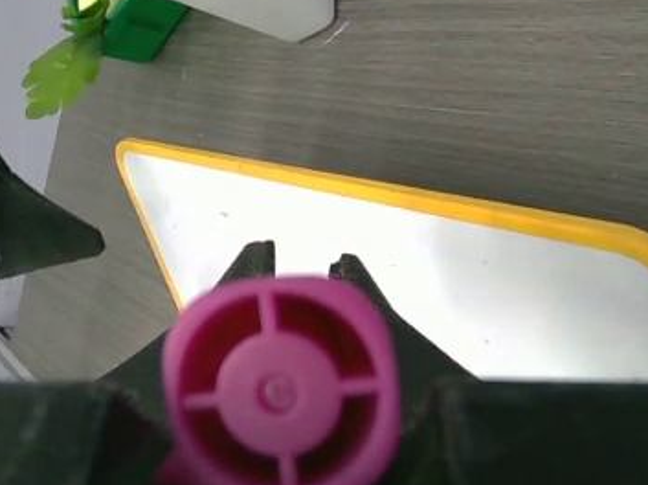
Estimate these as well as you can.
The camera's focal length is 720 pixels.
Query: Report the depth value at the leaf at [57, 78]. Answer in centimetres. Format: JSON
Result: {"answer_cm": 58.4}
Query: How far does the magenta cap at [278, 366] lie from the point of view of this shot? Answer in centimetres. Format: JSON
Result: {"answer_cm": 5.4}
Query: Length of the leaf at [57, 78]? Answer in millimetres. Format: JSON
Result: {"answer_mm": 73}
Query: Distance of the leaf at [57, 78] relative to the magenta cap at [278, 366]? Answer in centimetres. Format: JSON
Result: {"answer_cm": 57.6}
